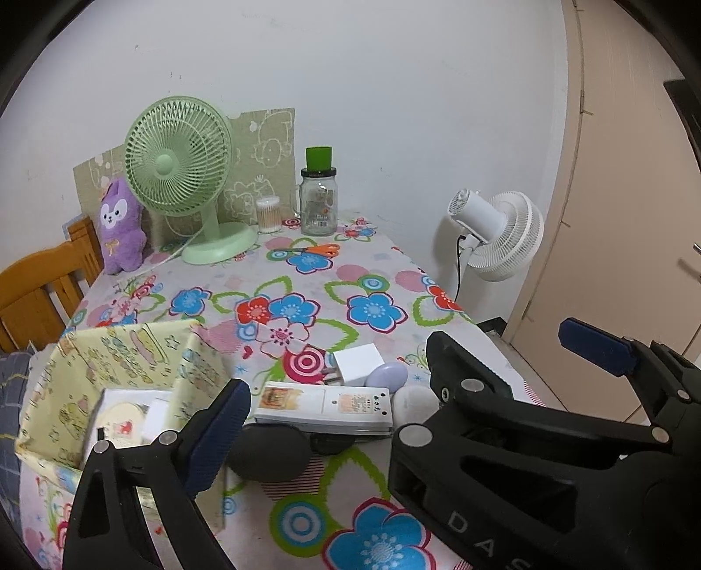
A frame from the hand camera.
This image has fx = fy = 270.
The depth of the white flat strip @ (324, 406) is 223 millimetres.
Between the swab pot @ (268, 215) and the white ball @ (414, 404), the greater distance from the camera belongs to the swab pot.
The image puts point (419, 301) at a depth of 383 millimetres.
